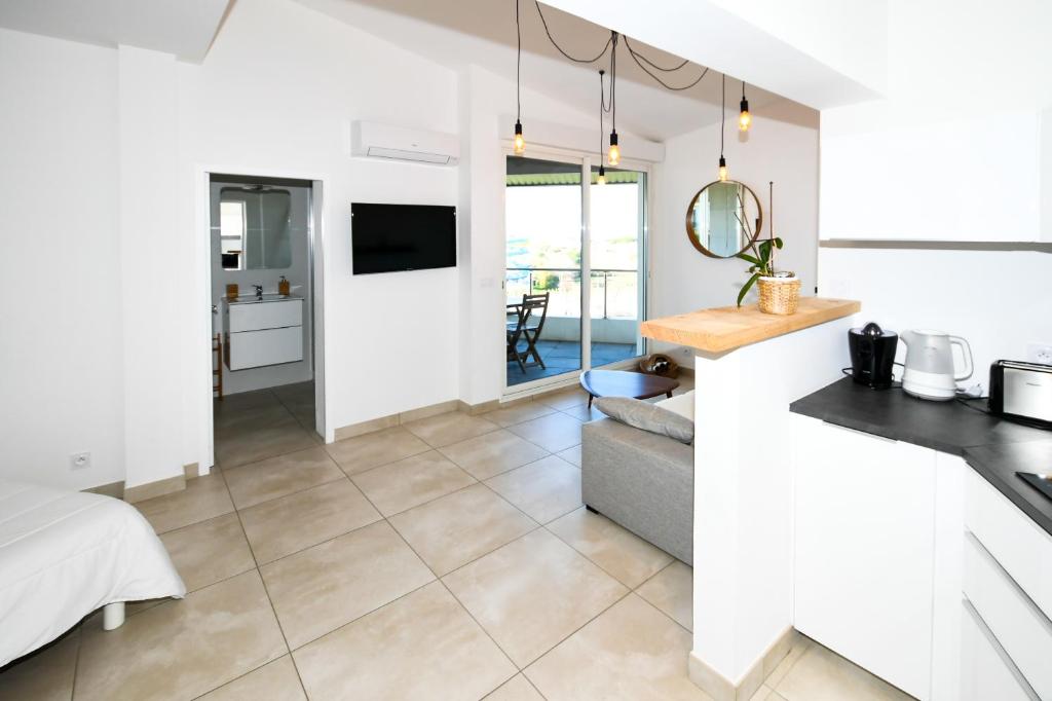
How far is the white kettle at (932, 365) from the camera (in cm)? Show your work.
Edges: (902, 365), (974, 365)
Real size ≈ 26.8 cm
Size in pixels = 974 - 902 = 72 px
Focal length ≈ 540 px
Distance = focal length × real size / size in pixels = 540 × 26.8 / 72 = 201.0 cm
